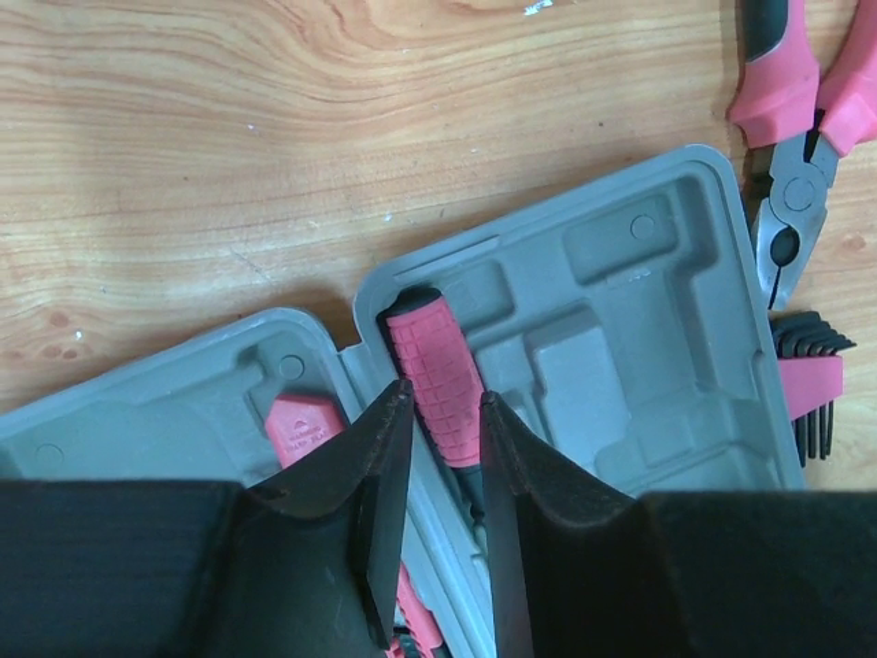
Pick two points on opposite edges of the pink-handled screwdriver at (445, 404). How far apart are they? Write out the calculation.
Physical size ≈ 2.1 cm
Endpoints: (420, 414), (483, 389)
Size in pixels = √((483 − 420)² + (414 − 389)²) = 68 px
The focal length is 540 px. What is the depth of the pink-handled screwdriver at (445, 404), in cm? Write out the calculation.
Depth = focal length × physical size / size in pixels = 540 × 2.1 / 68 = 16.7 cm
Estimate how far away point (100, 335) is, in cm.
16.9
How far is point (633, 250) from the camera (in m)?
0.177
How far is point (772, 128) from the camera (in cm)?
16.6
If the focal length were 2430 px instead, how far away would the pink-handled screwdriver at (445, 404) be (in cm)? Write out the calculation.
Depth = focal length × physical size / size in pixels = 2430 × 2.1 / 68 = 75.0 cm
